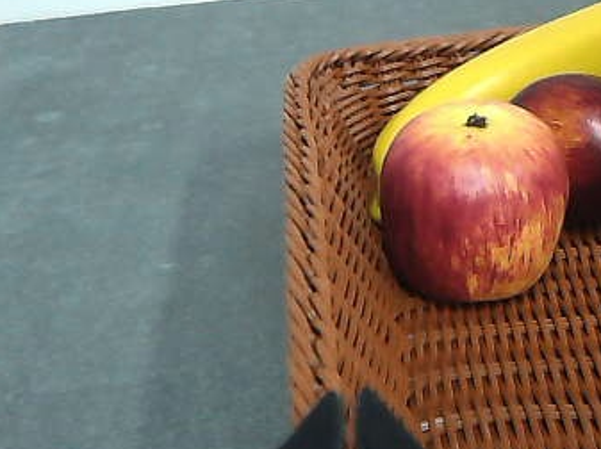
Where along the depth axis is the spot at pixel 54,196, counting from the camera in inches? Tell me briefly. Roughly 17 in.
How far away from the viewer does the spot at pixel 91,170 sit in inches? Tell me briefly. About 18 in.
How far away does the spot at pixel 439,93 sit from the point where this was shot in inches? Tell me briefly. It's roughly 14 in from the lens.
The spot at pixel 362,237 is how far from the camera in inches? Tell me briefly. Looks like 12 in.
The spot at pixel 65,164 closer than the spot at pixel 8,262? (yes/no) No
